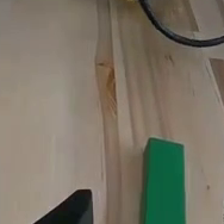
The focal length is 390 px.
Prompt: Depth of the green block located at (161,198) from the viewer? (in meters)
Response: That's 0.216 m.

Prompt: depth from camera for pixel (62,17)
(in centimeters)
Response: About 34.9 cm.

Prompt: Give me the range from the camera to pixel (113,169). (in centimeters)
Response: It's roughly 24.2 cm from the lens.

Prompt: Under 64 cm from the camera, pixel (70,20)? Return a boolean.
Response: True

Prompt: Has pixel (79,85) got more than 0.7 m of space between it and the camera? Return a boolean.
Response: False

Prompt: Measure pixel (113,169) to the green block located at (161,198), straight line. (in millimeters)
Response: It comes to 39 mm.

